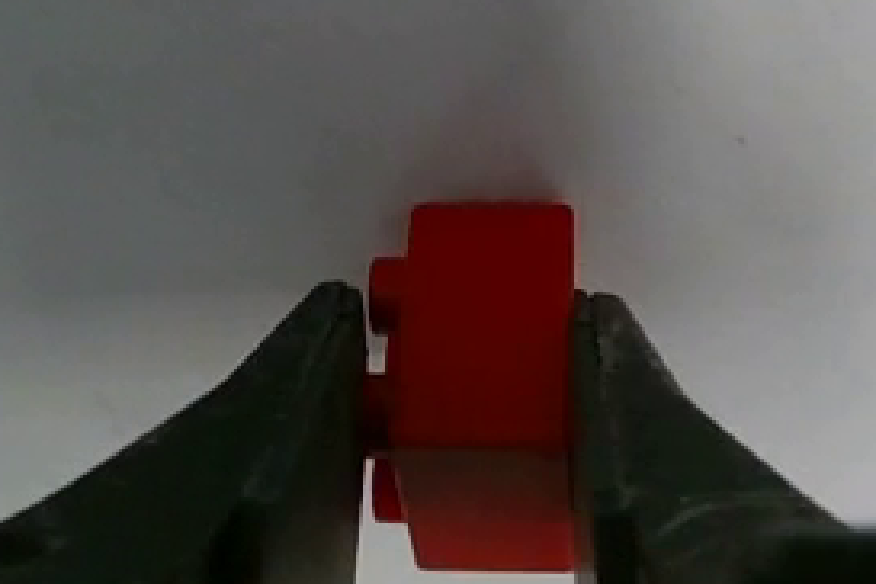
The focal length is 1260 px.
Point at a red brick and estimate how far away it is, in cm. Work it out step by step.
Location: (482, 293)
Opposite edges: (472, 204), (475, 569)
Size in the image = sqrt((475 - 472)^2 + (569 - 204)^2) = 365 px
Real size: about 4.4 cm
Distance from the camera = focal length * real size / size in the image = 1260 * 4.4 / 365 = 15.2 cm
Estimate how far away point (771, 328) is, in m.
0.18
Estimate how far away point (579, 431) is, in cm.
10.8
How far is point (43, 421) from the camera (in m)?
0.18
